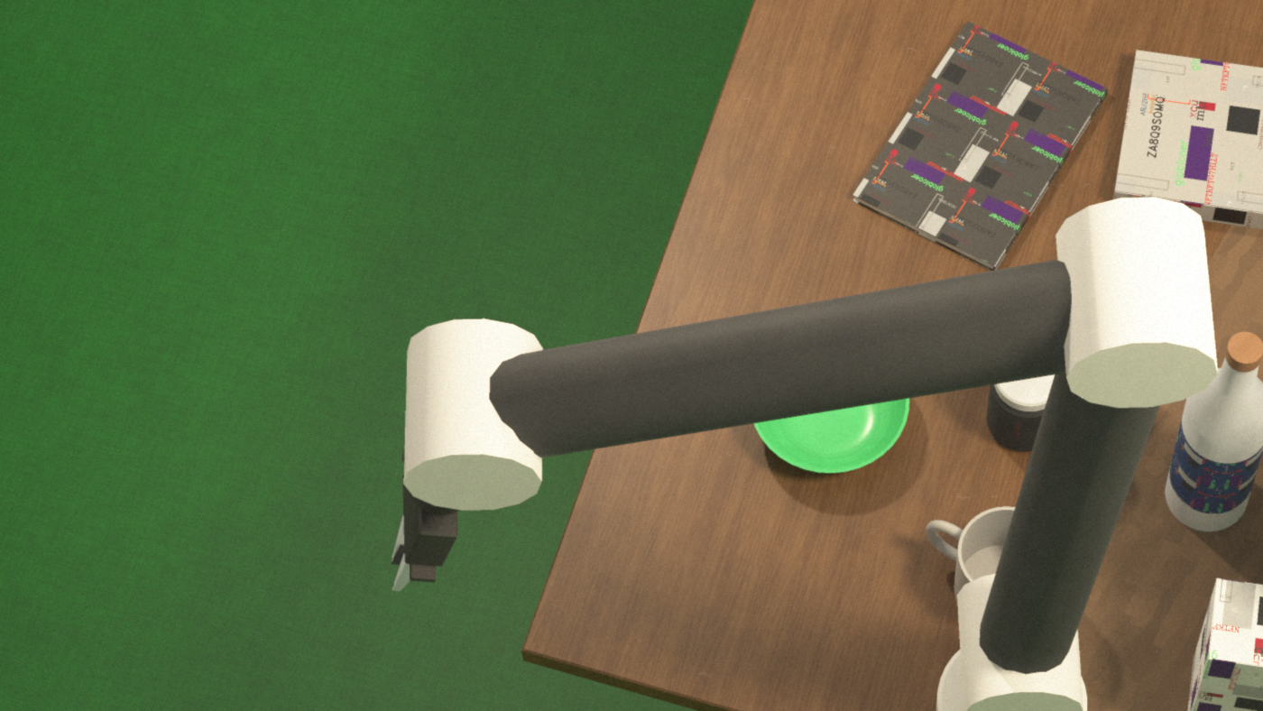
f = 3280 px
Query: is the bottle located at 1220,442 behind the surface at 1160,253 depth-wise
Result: Yes.
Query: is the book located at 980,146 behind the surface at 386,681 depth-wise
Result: No.
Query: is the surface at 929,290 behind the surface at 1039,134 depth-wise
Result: No.
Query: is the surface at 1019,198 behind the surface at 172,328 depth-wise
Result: No.
